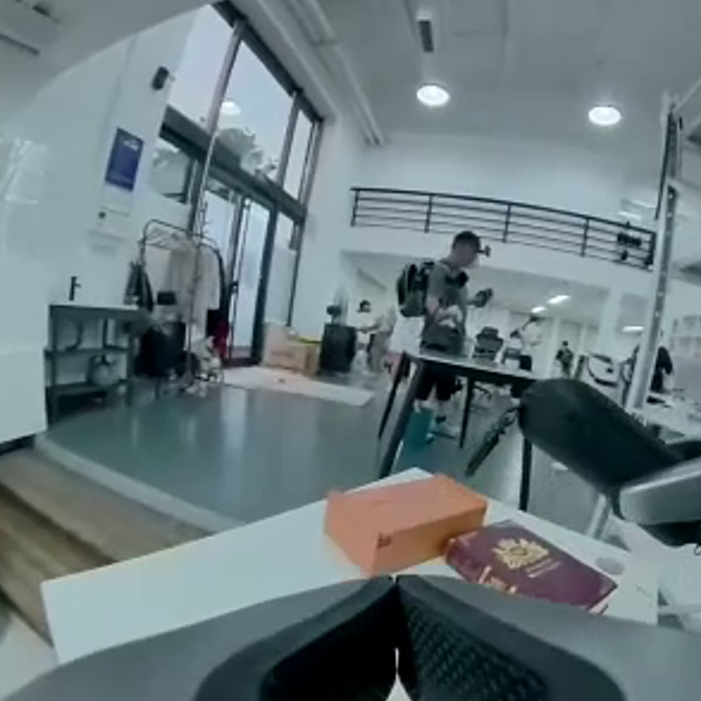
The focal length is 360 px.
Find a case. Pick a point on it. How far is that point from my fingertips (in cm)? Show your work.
Where the fingertips would meet: pixel (409, 569), depth: about 11.0 cm
Case: pixel (406, 523), depth: about 51.9 cm
Ahead = object depth - fingertip depth = 51.9 - 11.0 = 40.9 cm
Right of the fingertips: about 2.4 cm
Down from the fingertips: about 12.4 cm
Total distance = sqrt(ahead^2 + right^2 + down^2) = sqrt(40.9^2 + 2.4^2 + 12.4^2) = 42.8 cm
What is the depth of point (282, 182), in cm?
474.9
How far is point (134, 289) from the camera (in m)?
2.639
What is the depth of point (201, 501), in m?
1.509
